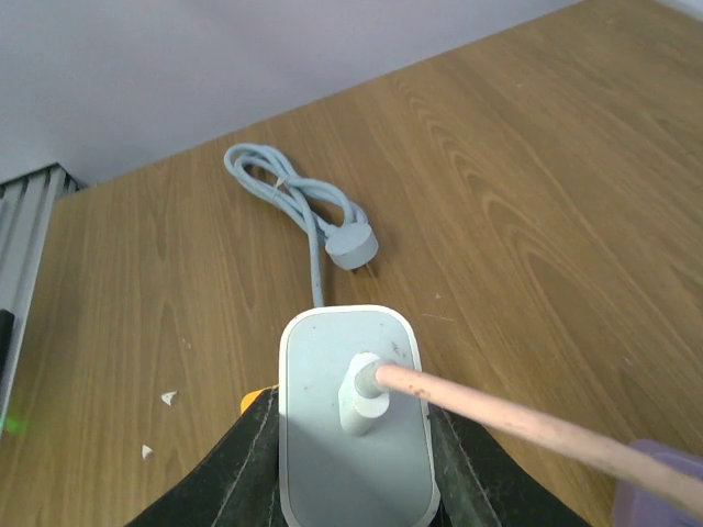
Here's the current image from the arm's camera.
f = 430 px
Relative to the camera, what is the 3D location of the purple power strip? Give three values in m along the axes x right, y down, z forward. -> (0.121, 0.103, 0.180)
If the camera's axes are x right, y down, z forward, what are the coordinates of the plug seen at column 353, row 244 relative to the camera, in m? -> (0.000, -0.015, 0.298)
